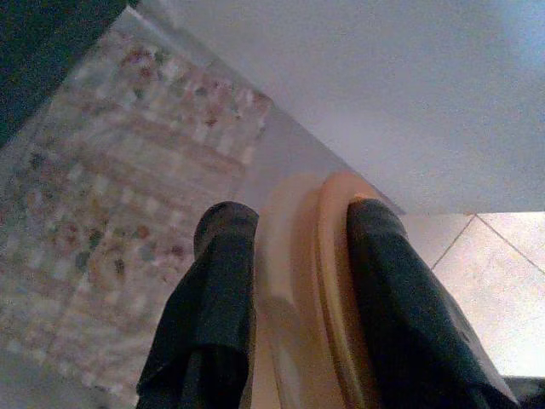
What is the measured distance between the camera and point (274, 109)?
663mm

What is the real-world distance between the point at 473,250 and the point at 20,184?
87.6cm

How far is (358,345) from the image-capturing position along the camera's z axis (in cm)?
6.0

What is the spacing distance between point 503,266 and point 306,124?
480 mm

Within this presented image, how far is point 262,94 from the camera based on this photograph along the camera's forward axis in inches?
25.93

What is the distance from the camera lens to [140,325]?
0.643 meters

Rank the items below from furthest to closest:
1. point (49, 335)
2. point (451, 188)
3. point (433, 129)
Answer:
point (49, 335) > point (451, 188) > point (433, 129)

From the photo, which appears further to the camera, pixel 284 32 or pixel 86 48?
pixel 86 48

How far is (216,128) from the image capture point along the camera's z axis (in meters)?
0.655

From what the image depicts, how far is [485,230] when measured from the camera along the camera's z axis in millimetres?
684

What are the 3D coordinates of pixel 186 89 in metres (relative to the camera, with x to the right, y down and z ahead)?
(-0.170, -0.216, 0.653)

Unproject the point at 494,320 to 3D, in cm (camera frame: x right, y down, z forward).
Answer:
(42.8, 23.1, 67.1)

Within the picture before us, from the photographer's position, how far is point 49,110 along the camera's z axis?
64.2 centimetres

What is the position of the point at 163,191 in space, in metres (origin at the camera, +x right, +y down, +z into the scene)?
(-0.211, -0.022, 0.648)

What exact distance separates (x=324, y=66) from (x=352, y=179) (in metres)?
0.350

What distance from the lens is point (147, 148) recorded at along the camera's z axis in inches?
25.46

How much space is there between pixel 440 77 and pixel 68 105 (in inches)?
25.13

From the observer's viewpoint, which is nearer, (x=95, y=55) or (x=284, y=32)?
(x=284, y=32)

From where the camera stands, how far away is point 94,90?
64.5 centimetres

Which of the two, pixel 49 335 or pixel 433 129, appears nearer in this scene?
pixel 433 129

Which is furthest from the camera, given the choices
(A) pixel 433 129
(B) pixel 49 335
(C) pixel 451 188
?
(B) pixel 49 335

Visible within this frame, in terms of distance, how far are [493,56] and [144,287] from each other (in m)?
0.625

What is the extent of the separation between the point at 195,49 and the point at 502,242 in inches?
28.01
